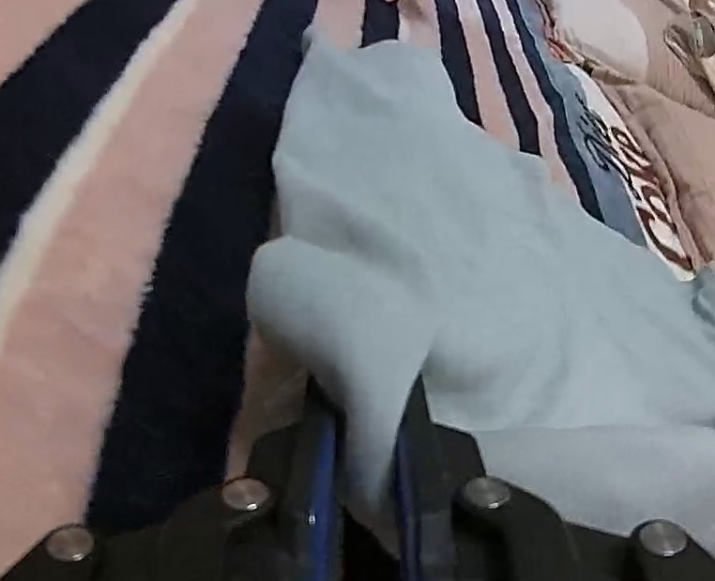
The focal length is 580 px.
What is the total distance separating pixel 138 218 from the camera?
15.9 cm

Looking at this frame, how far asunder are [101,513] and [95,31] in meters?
0.170

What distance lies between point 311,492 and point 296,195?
11.9 centimetres

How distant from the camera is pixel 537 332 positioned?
186 mm

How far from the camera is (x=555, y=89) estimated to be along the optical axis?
542 mm

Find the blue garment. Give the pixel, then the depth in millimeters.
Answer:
(461, 276), 177 millimeters

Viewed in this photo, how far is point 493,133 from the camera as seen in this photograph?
37.4 centimetres

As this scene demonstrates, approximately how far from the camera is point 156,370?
0.454 feet

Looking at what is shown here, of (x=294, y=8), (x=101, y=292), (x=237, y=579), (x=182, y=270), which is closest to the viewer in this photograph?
(x=237, y=579)

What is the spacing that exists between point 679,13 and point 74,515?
94.8cm

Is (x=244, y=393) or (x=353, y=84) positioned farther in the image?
(x=353, y=84)

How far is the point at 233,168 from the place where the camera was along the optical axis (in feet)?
0.644

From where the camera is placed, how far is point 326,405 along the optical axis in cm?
10.8

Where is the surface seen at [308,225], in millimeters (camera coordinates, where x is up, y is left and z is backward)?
(20, 15, -177)

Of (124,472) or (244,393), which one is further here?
(244,393)

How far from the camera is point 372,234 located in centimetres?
17.1

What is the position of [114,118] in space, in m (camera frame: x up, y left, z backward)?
(0.055, 0.081, -0.172)

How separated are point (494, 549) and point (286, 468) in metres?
0.035
